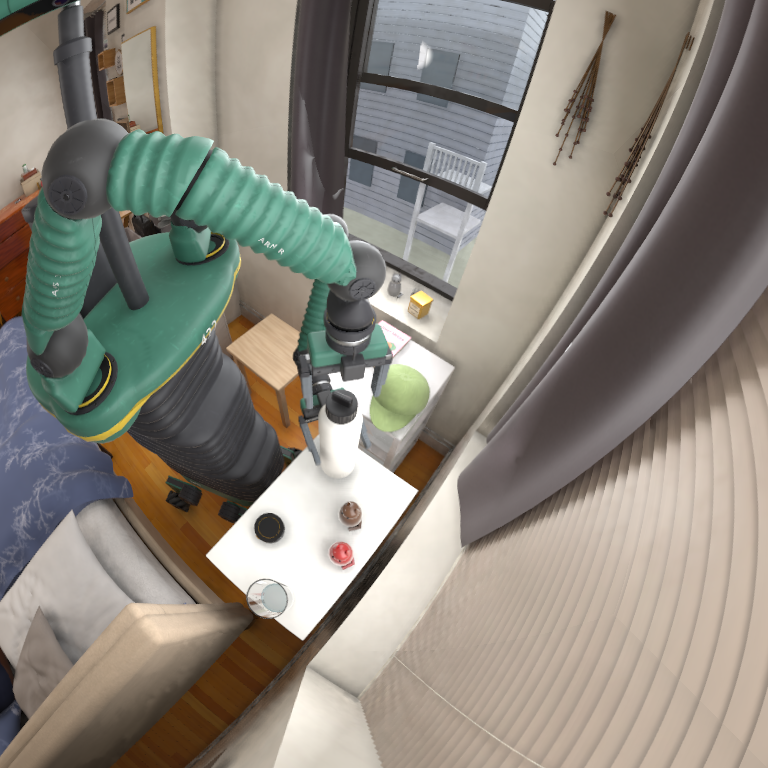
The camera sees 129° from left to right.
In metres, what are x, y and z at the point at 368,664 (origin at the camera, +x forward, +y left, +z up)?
(0.633, 0.038, -0.684)

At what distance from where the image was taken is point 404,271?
57.60 inches

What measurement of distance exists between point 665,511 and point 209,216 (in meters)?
0.473

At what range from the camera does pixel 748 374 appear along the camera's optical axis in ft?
0.581

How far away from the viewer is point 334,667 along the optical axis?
617mm

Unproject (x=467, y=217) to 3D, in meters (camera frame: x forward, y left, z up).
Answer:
(6.215, -1.697, 3.384)

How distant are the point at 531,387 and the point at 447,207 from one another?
8.184m

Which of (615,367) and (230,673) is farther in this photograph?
(230,673)

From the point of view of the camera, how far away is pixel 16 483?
25.78 inches

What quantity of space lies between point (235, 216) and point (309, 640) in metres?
1.415

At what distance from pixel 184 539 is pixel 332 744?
132.4cm

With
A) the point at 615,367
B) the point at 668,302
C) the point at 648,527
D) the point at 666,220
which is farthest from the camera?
the point at 615,367

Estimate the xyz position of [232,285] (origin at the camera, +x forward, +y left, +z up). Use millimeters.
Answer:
(651, 321, 208)

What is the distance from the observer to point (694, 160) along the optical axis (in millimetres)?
204

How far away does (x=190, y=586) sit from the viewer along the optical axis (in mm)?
879

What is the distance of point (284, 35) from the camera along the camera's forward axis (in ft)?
2.182

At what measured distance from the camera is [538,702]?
0.181 meters

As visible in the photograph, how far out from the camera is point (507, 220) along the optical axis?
0.798 metres

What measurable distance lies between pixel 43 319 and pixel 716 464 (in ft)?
2.273

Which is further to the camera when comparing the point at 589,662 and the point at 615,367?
the point at 615,367

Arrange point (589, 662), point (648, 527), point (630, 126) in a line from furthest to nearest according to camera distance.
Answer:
point (630, 126) > point (648, 527) > point (589, 662)

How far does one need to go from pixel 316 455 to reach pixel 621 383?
60.3 cm

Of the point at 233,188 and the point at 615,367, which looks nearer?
the point at 233,188
